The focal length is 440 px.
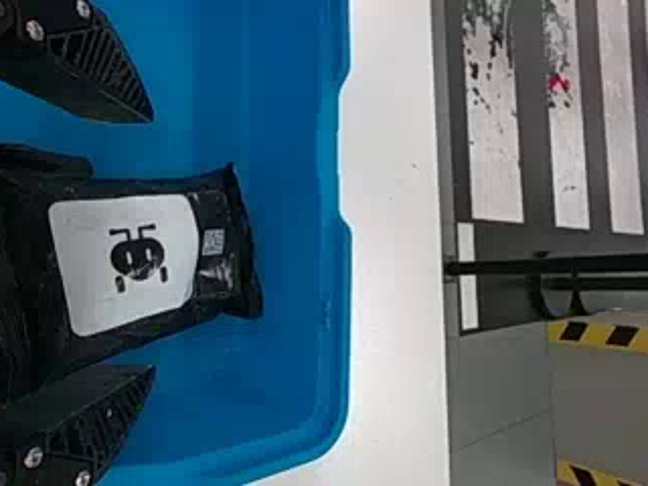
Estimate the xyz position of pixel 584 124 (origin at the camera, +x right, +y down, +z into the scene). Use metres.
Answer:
(1.474, -0.674, 2.512)

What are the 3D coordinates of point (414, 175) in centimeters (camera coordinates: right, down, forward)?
(8.0, -6.0, 39.3)

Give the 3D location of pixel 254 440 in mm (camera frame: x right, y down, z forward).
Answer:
(-32, 90, 199)

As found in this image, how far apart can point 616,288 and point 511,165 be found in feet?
2.257

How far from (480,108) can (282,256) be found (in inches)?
72.32

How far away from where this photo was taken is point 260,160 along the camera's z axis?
26.9 cm

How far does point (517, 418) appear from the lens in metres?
1.848

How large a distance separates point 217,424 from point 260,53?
0.704 ft

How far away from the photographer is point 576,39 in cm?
252.1

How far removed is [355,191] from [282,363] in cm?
15.8

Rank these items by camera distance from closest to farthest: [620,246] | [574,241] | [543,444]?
[543,444] → [574,241] → [620,246]

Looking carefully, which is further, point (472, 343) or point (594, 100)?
point (594, 100)

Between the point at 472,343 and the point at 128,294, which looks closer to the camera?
the point at 128,294

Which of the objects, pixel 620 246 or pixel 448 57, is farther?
pixel 620 246

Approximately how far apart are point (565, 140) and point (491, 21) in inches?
31.55

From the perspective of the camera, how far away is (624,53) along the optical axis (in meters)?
2.999

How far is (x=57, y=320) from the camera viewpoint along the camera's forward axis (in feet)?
0.555

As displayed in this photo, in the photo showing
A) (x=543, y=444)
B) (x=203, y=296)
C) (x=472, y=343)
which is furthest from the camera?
(x=543, y=444)

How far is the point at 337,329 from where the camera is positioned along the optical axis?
0.230 metres

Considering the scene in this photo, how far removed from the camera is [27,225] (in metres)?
0.165

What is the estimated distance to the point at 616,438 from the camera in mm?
1820

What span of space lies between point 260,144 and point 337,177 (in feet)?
0.188

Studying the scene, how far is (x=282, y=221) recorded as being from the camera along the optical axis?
0.836ft
